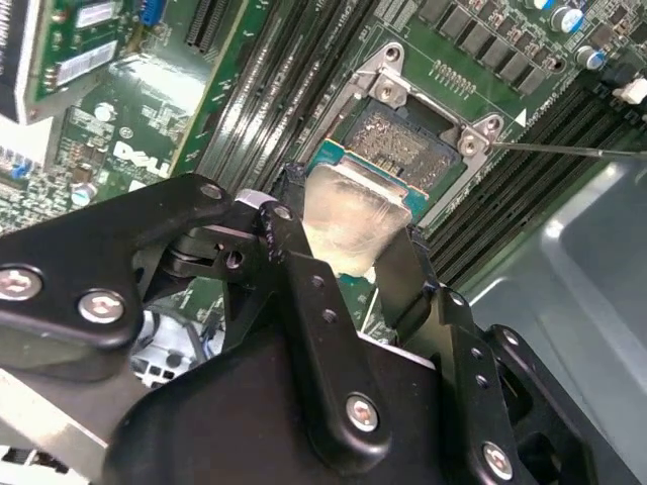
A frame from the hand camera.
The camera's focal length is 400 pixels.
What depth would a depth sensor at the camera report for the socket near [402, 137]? Around 17.7 cm
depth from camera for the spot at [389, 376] Around 8.2 cm
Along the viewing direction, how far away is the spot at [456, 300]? Around 12.0 cm
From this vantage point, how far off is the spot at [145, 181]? Around 19.3 cm
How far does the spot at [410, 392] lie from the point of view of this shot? Around 8.1 cm
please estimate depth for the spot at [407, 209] Around 14.7 cm
